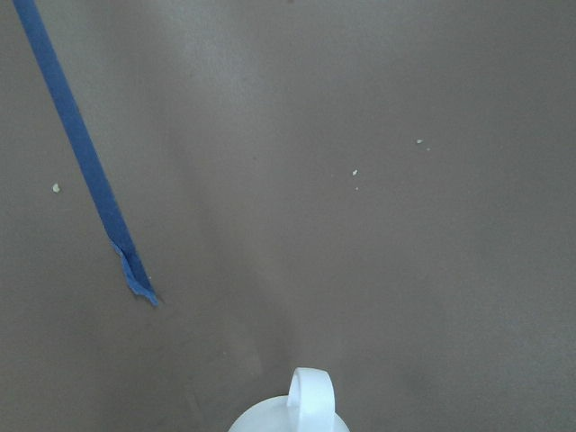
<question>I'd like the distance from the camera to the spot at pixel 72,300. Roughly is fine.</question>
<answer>It's about 201 mm away.</answer>
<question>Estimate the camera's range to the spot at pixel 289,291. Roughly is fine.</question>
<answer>I'd say 206 mm.</answer>
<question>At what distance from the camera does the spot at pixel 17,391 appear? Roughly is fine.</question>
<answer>The depth is 199 mm.</answer>
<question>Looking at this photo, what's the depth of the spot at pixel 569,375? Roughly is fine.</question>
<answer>I'd estimate 212 mm.</answer>
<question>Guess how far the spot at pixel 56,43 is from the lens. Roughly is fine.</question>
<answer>It's about 204 mm away.</answer>
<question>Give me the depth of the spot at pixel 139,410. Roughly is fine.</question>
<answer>That's 201 mm.</answer>
